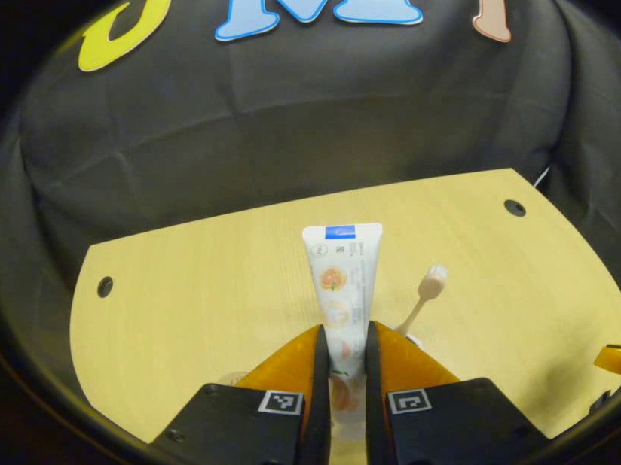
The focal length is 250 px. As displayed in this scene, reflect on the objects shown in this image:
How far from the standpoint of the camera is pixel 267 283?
35.1 cm

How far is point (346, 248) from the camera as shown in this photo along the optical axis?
0.367 feet

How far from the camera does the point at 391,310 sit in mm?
285

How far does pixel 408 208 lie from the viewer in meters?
0.421

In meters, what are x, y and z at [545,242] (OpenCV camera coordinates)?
(0.454, 0.032, 0.299)

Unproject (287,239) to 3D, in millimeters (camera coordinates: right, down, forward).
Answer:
(-40, 14, 408)

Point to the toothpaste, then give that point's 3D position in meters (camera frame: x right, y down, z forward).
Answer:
(343,278), at (0.015, 0.026, 0.113)

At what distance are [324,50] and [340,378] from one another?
50.4 centimetres

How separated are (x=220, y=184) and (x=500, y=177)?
26.93 inches

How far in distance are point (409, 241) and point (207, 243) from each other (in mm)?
359

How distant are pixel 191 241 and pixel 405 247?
0.390 m

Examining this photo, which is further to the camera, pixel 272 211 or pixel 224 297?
pixel 272 211

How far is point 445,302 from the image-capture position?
277mm

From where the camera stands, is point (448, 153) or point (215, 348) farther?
point (448, 153)

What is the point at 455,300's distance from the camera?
0.904 feet

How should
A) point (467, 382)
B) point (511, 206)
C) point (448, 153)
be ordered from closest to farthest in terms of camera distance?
point (467, 382) < point (511, 206) < point (448, 153)

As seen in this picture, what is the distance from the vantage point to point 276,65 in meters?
0.325

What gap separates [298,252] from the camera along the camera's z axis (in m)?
0.385
